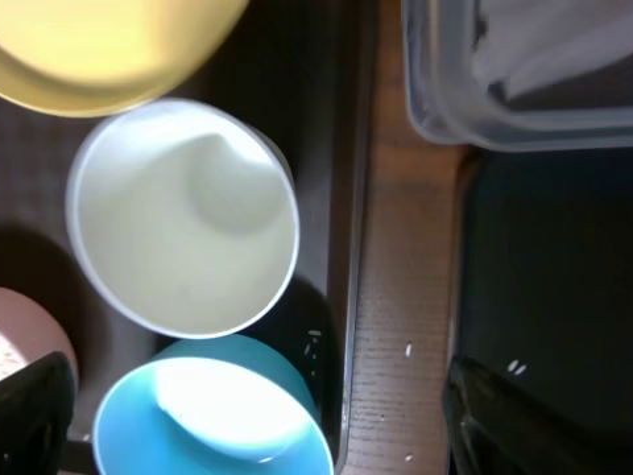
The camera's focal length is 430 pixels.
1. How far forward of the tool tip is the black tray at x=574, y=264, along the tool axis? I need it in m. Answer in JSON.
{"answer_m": 0.101}
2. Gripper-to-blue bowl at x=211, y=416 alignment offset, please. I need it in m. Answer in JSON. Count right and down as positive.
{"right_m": -0.025, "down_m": 0.131}
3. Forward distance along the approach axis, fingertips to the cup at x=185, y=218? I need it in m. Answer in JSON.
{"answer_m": 0.122}
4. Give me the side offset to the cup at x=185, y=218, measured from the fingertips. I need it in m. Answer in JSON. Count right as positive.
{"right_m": -0.034}
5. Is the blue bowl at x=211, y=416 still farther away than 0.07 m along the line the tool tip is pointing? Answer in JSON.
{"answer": true}
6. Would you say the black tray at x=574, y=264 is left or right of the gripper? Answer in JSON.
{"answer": "right"}
